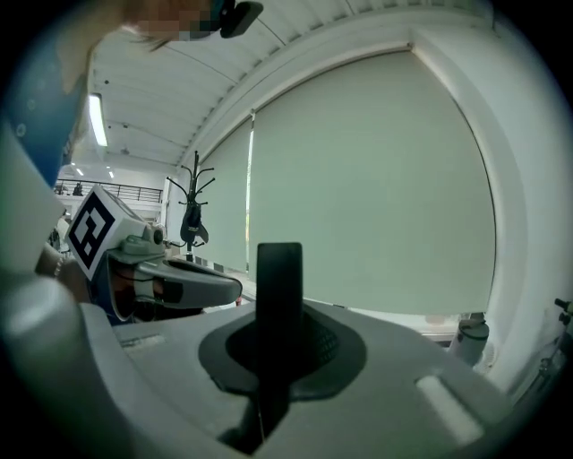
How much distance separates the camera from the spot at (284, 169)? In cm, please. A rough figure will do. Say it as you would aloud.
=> one hundred nine centimetres
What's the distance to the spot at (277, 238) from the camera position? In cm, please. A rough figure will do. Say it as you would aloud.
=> one hundred nine centimetres
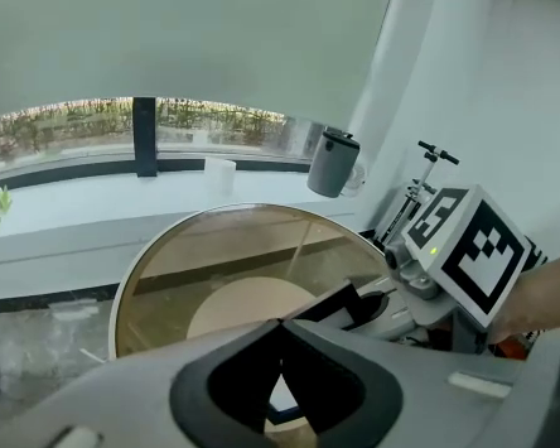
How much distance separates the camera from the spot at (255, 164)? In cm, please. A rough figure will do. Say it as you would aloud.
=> ninety-five centimetres
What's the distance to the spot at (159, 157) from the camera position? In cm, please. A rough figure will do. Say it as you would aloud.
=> seventy-one centimetres
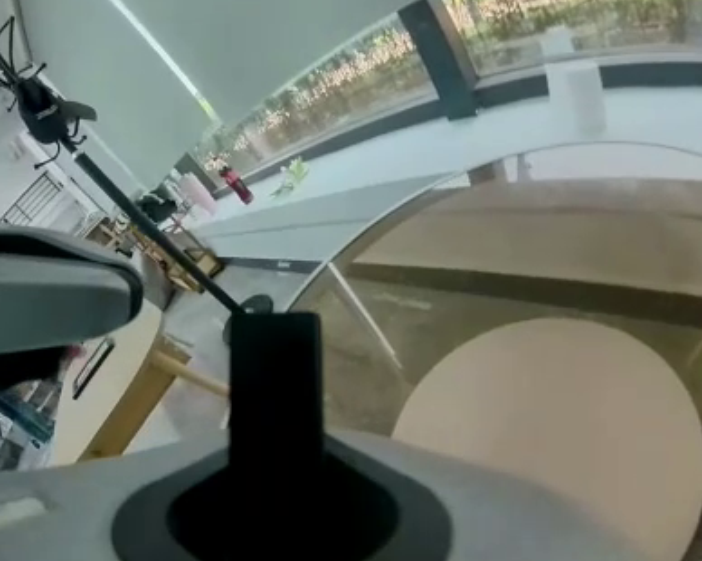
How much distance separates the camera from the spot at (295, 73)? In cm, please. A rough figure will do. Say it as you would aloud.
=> seventy centimetres
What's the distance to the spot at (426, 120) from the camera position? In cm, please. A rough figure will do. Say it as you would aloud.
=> seventy-five centimetres
